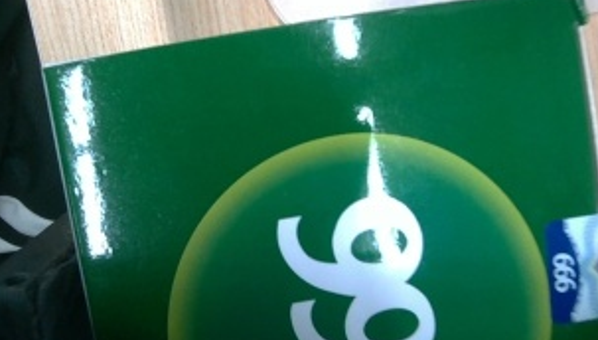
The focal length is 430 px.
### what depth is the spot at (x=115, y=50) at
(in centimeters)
13.0 cm.

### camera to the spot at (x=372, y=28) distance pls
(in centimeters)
5.9 cm.

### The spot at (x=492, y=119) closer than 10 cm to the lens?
Yes.

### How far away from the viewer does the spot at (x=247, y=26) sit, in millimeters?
133 mm.

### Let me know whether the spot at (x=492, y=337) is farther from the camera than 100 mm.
No.

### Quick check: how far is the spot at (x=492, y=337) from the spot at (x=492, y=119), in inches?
1.3 in.

